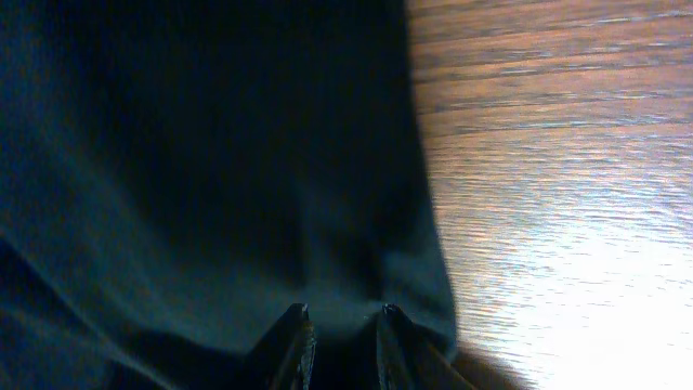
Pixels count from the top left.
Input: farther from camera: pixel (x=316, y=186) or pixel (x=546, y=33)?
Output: pixel (x=316, y=186)
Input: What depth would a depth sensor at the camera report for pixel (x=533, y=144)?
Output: 88 mm, roughly.
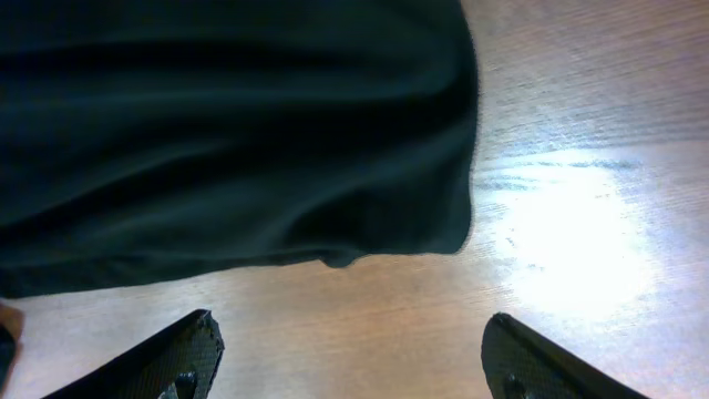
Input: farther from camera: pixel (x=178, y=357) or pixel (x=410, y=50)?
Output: pixel (x=410, y=50)
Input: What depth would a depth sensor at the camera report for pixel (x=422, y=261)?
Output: 226 mm, roughly.
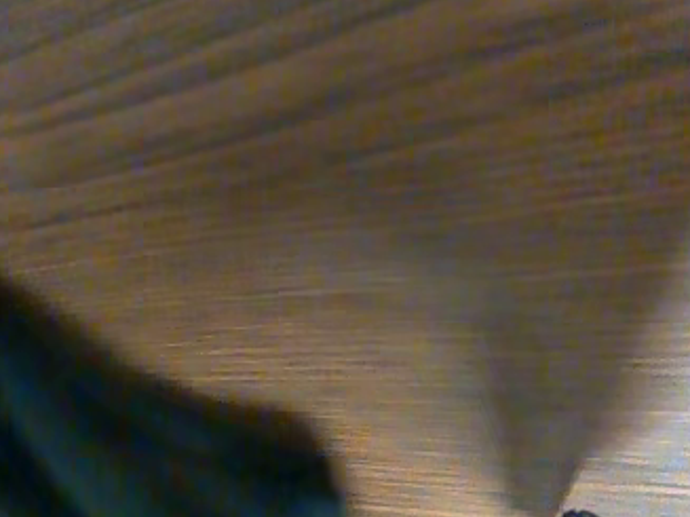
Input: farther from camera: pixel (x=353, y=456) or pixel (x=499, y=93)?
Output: pixel (x=353, y=456)
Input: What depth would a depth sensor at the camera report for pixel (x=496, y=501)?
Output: 105 mm, roughly.
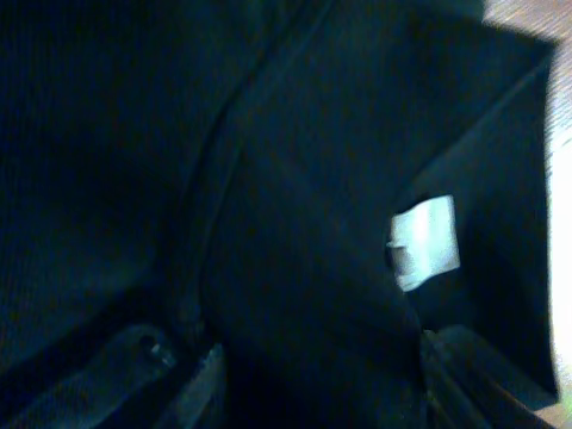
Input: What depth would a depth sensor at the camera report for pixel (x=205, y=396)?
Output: 78 mm, roughly.
